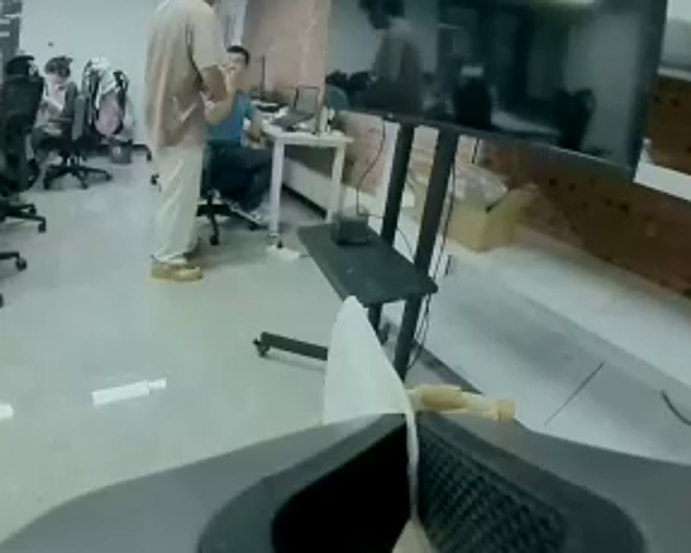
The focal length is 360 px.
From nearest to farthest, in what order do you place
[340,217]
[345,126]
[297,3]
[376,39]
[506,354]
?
1. [376,39]
2. [340,217]
3. [506,354]
4. [345,126]
5. [297,3]

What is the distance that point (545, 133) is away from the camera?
41.1 cm

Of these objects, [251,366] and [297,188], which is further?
[297,188]

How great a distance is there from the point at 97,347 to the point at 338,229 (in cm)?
113.6

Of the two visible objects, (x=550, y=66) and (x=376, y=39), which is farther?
(x=376, y=39)

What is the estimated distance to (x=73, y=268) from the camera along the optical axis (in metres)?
1.86

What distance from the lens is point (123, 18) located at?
3.50m

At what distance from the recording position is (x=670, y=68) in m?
0.87

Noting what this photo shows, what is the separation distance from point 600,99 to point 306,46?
354.3cm

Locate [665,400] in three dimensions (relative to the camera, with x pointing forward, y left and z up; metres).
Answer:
(1.087, -1.252, -0.535)

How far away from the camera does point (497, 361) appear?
131.8 cm

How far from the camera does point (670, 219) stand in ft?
3.47

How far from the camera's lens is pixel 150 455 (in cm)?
101.9

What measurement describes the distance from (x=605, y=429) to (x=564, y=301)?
52.5 cm

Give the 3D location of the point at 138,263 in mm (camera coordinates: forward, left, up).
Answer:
(2026, 1199, 62)

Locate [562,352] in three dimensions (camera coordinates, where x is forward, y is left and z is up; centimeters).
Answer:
(138.0, -91.9, -34.5)

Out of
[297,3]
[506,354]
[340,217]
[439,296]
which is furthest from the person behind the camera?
[297,3]

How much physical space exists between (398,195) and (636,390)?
1.23m

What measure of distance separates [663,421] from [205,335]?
73.49 inches

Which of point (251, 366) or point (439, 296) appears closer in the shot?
point (251, 366)

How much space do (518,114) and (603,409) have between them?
1173 millimetres

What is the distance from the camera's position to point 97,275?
184.7cm

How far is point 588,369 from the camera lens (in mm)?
1277
